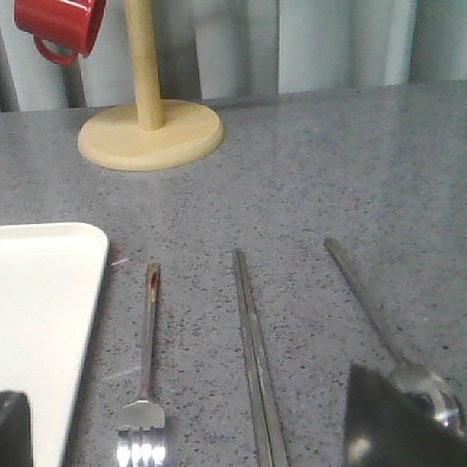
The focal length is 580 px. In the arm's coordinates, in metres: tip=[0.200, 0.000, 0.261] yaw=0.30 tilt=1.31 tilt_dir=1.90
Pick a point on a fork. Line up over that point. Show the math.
Fork: pixel (140, 448)
Spot straight below the gripper: below the picture
Offset right in the picture ≈ -0.042 m
Offset up in the picture ≈ 0.108 m
Picture right, in the arm's axes = (cos(yaw), sin(yaw)) = (cos(0.30), sin(0.30)) = (0.955, 0.296)
Picture up, in the arm's axes = (-sin(yaw), cos(yaw)) = (-0.296, 0.955)
Move = offset right × picture right + offset up × picture up = -0.042 × (0.955, 0.296) + 0.108 × (-0.296, 0.955) = (-0.072, 0.091) m
Target = tip + move = (0.200, 0.000) + (-0.072, 0.091) = (0.128, 0.091) m
Distance to move = √((-0.072)² + 0.091²) = 0.116 m
Lined up before moving (within 0.02 m)? 0.116 ≥ 0.02, so no
